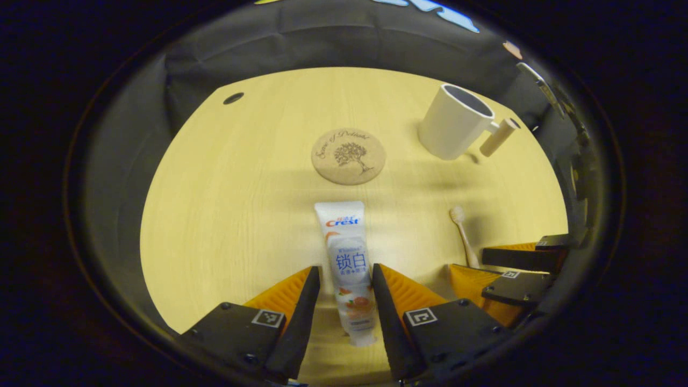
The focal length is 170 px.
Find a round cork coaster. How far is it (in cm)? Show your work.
Position in the image: (347, 153)
Endpoints: (311, 156), (385, 156)
Size in pixels = 385 - 311 = 74 px
True size: about 9.0 cm
Depth = focal length * true size / size in pixels = 170 * 9.0 / 74 = 20.7 cm
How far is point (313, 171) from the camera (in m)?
0.19
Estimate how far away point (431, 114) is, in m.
0.18
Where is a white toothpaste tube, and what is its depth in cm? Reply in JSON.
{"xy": [340, 214], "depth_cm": 15.8}
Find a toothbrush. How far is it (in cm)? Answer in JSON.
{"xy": [457, 214], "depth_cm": 17.3}
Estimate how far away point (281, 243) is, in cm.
15.6
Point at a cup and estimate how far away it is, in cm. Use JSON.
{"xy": [459, 116], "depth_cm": 13.9}
